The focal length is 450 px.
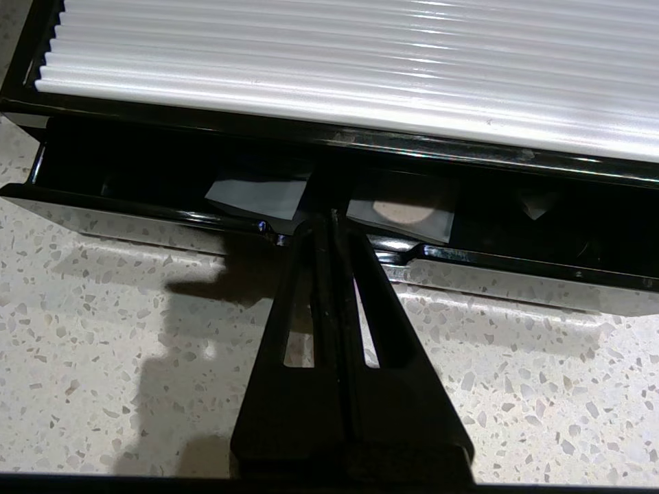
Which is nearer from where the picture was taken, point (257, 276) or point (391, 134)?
point (391, 134)

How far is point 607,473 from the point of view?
16.8 centimetres

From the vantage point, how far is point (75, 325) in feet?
0.57

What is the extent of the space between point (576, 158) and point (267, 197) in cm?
9.4

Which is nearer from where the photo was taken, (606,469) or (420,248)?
(420,248)

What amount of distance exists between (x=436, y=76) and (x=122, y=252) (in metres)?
0.14

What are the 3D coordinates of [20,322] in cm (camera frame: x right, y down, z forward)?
(-12.8, 3.1, 17.2)

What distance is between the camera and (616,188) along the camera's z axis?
12.6cm

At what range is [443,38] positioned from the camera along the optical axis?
132mm

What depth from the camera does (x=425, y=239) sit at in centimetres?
16.3

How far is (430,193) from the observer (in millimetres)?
162

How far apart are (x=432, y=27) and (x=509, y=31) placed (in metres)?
0.02

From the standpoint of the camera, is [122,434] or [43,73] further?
[122,434]

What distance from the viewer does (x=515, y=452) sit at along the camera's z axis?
0.550 feet

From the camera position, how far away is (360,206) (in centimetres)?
16.5

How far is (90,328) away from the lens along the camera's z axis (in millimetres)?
173

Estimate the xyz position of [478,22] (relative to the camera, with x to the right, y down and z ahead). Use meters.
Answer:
(0.043, -0.065, 0.134)

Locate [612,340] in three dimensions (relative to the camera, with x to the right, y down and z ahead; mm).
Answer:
(109, 36, 181)

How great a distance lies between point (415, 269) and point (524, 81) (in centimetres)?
6.1

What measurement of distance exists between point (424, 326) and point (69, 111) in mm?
144

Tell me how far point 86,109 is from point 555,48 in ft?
0.45
